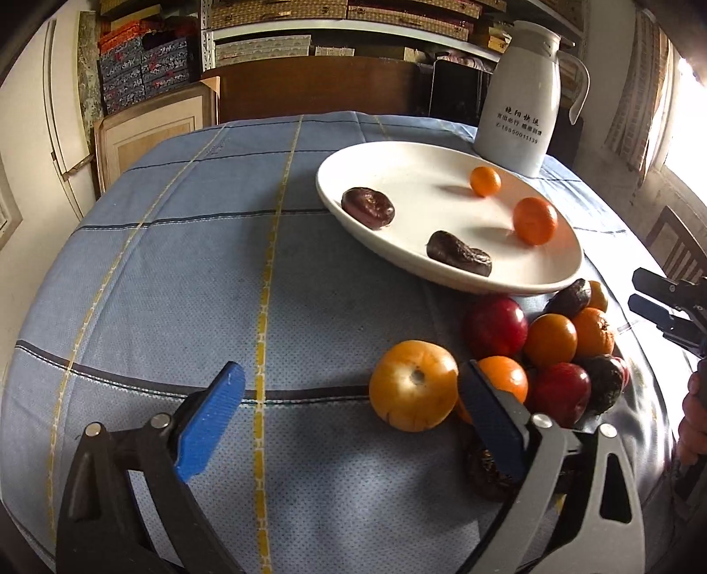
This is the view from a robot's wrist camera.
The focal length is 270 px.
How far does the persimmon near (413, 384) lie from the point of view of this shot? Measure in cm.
10.7 cm

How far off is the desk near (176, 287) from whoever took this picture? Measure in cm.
17.1 cm

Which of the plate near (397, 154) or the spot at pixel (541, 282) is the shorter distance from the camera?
the spot at pixel (541, 282)

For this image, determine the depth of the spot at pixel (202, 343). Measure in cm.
14.5 cm

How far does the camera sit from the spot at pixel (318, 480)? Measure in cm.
10.3 cm

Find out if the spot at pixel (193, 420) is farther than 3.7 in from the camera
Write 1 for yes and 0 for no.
0

